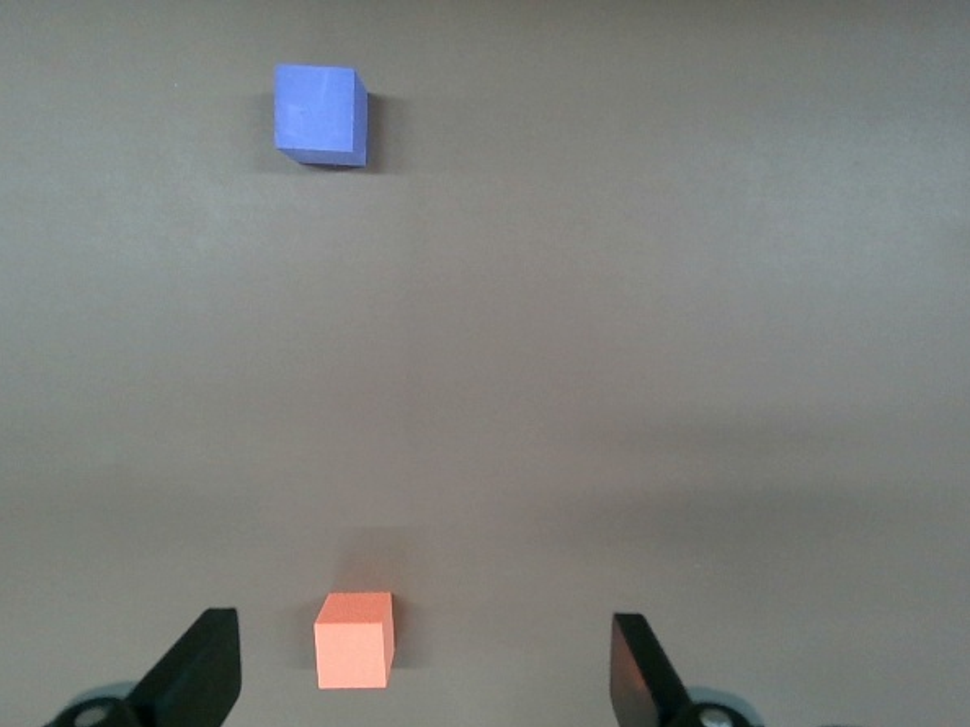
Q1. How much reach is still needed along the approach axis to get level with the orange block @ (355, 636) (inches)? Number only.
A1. 14.5

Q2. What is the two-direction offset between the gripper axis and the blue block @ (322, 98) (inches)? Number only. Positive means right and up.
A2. (-3.8, 9.6)

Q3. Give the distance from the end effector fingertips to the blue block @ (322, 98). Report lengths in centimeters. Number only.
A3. 42.5

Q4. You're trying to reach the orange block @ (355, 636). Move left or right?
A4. left

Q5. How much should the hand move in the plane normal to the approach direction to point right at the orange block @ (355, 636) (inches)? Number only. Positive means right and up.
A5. (-3.5, -7.7)

